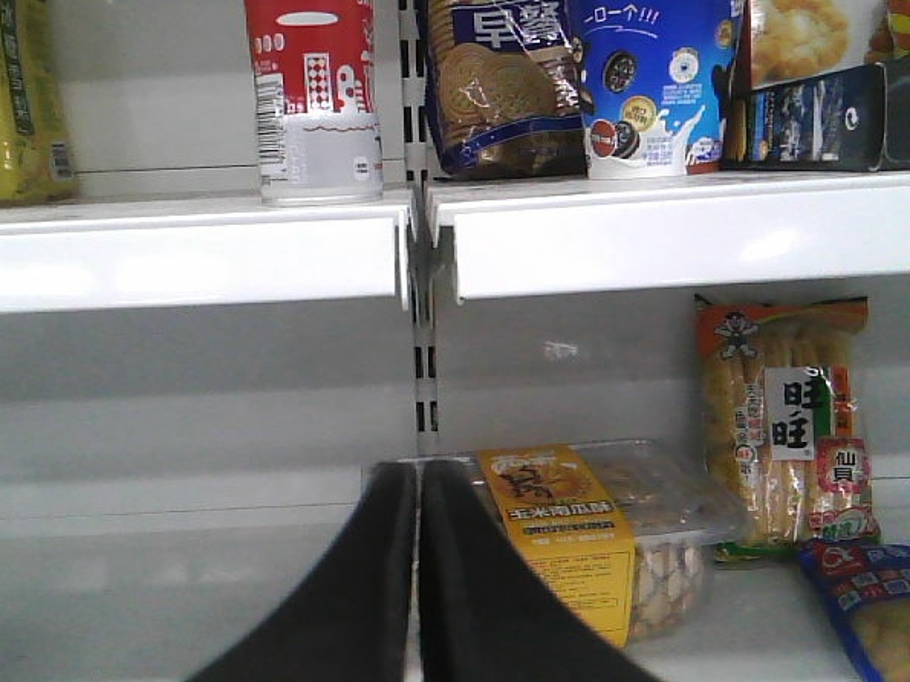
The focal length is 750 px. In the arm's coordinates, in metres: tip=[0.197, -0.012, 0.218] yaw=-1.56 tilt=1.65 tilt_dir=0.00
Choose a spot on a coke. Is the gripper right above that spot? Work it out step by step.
Coke: pixel (314, 92)
Going straight down, the gripper lands: below the image
Gap right in the image ≈ -0.036 m
Gap up in the image ≈ 0.219 m
Image right, in the arm's axes = (cos(yaw), sin(yaw)) = (cos(-1.56), sin(-1.56)) = (0.011, -1.000)
Image up, in the arm's axes = (-sin(yaw), cos(yaw)) = (1.000, 0.011)
Move = gap right * image right + gap up * image up = -0.036 * (0.011, -1.000) + 0.219 * (1.000, 0.011) = (0.219, 0.038) m
Goal = tip + move = (0.197, -0.012) + (0.219, 0.038) = (0.416, 0.026) m
Distance to move = sqrt(0.219^2 + 0.038^2) = 0.222 m
Lined up (within 0.02 m)? 0.222 >= 0.02, so no
